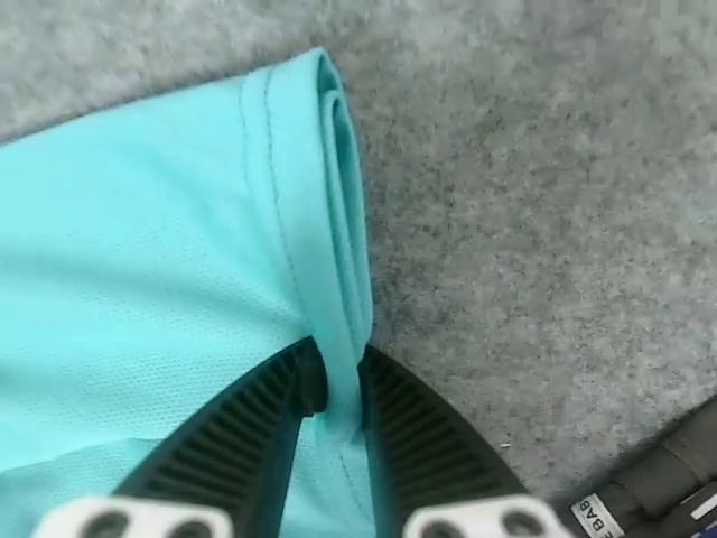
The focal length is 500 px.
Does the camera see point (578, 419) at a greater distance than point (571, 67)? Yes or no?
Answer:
Yes.
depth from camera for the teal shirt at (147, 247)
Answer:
0.132 metres.
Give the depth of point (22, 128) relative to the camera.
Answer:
0.138 metres.
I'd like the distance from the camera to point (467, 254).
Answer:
0.150 metres.
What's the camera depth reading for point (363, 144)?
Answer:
0.142 metres.
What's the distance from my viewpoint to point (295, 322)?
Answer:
0.134 metres.
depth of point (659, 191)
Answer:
0.147 metres.
